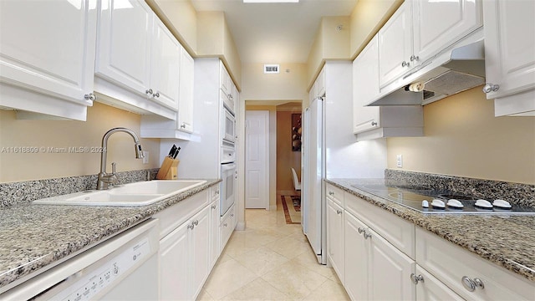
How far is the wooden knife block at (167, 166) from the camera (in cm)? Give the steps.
Endpoints: (167, 156), (167, 179)
True size ≈ 21.7 cm
Size in pixels = 179 - 156 = 23 px
Focal length ≈ 210 px
Depth = focal length * true size / size in pixels = 210 * 21.7 / 23 = 198.1 cm
